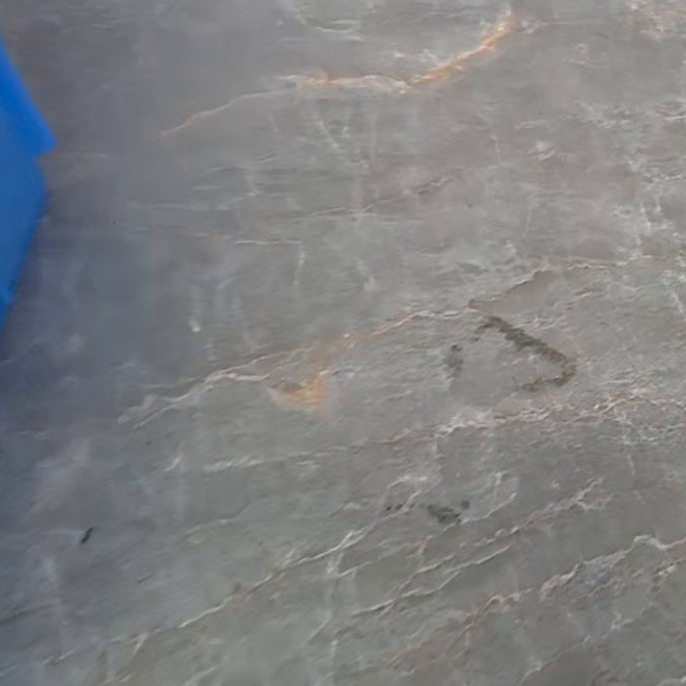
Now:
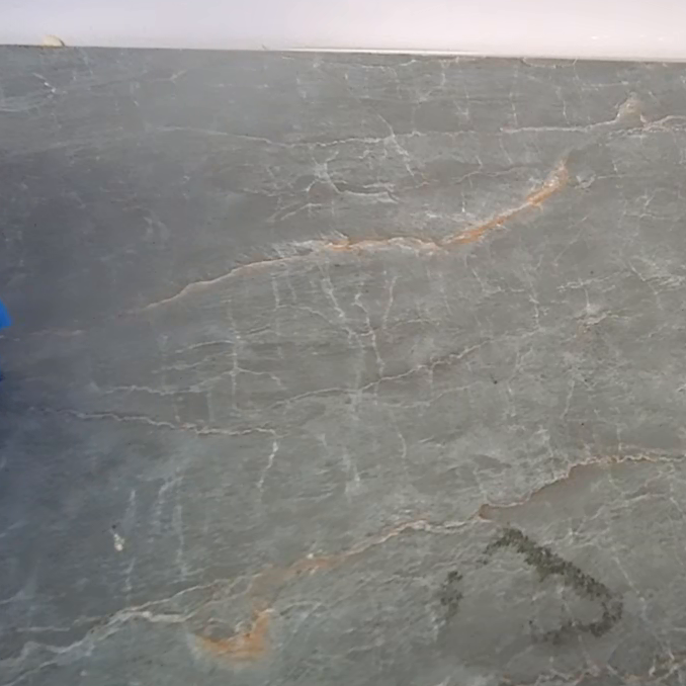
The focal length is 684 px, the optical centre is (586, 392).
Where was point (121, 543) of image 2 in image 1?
[198, 327]
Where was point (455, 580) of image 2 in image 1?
[457, 351]
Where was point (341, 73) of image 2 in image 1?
out of view
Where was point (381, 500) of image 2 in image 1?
[394, 295]
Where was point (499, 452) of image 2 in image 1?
[478, 261]
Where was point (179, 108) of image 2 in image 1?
out of view
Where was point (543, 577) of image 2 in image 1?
[519, 348]
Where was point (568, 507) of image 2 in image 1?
[533, 301]
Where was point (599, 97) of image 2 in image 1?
out of view
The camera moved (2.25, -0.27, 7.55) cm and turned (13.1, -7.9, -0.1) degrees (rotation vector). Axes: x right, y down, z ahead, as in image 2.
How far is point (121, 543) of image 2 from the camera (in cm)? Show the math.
Same point in image 1: (198, 327)
Lens distortion: small, but non-square pixels can throw off triangulation
Depth ≈ 18.9 cm
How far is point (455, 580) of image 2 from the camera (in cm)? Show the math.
Same point in image 1: (457, 351)
Lens distortion: small, but non-square pixels can throw off triangulation
Depth ≈ 18.8 cm
